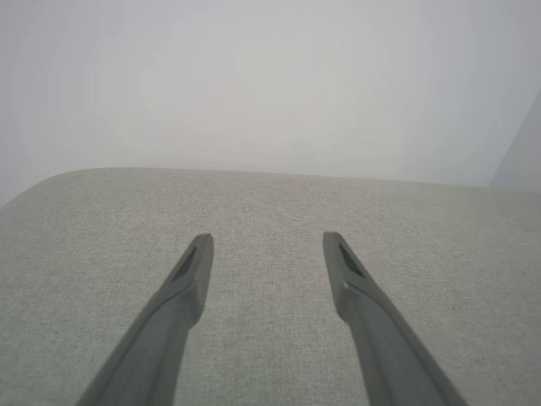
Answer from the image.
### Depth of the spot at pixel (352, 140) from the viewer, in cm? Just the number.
63.5

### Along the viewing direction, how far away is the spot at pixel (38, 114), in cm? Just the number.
56.0

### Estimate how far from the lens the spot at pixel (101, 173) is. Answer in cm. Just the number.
42.0

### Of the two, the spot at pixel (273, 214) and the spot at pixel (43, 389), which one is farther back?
spot at pixel (273, 214)

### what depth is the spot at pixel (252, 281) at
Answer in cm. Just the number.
24.6

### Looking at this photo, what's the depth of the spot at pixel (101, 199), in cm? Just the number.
35.5

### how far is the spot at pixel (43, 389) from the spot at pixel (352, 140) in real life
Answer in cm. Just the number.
63.2

